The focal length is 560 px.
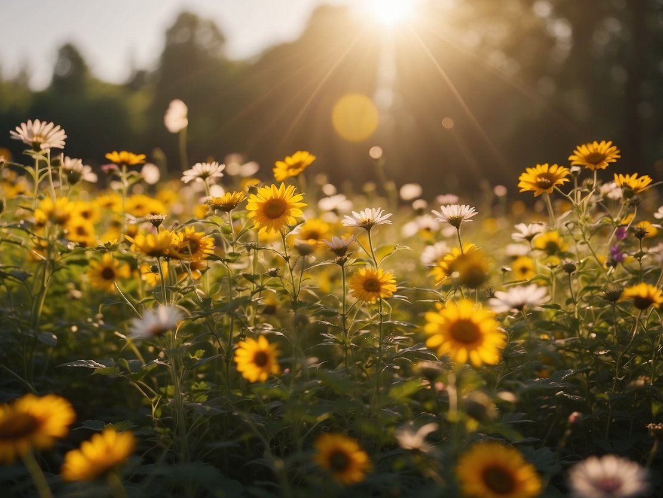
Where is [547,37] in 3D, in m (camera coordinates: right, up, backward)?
(5.99, 5.86, -15.45)

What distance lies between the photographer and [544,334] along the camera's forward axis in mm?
2377

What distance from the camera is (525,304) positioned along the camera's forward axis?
65.9 inches

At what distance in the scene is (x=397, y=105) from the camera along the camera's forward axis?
21.9 m

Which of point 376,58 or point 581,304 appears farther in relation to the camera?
point 376,58

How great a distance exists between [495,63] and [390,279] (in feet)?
52.8

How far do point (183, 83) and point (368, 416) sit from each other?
3206cm

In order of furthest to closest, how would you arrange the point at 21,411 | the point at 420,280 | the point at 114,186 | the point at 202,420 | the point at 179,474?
the point at 420,280, the point at 114,186, the point at 202,420, the point at 179,474, the point at 21,411

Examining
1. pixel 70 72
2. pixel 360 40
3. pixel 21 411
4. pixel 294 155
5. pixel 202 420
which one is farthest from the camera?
pixel 70 72

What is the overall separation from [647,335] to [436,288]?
1.25 meters

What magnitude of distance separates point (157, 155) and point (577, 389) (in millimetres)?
3112

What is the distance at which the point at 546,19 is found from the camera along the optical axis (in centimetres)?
1490

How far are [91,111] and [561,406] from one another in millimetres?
24544

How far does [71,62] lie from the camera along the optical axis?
122 feet

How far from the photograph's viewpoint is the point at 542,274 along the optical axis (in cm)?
255

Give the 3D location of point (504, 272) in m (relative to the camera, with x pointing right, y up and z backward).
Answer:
(0.71, -0.09, -2.26)

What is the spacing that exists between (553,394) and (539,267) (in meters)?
0.67

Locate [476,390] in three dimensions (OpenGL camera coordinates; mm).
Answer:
(420, -408, -1608)

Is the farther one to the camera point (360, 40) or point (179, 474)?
point (360, 40)

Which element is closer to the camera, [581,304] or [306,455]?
[306,455]

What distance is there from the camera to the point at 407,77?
18557 mm

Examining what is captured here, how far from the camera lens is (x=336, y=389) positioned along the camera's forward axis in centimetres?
149

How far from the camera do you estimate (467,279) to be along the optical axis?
1543 mm
